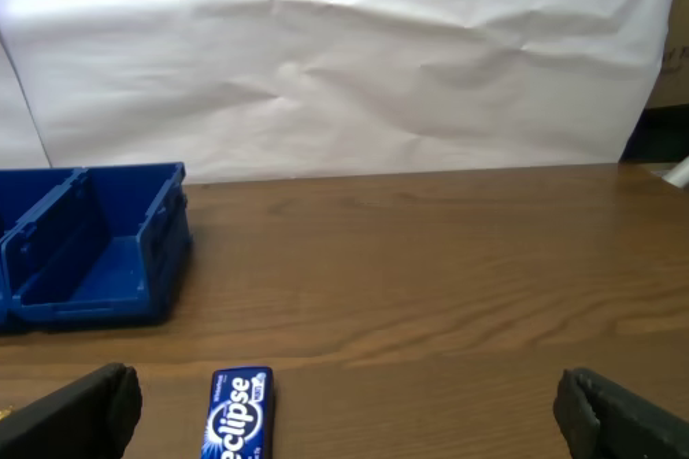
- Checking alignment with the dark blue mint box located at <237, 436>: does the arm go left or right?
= left
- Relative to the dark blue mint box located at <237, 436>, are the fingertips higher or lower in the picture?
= higher
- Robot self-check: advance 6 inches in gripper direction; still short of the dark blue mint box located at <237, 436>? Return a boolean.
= false
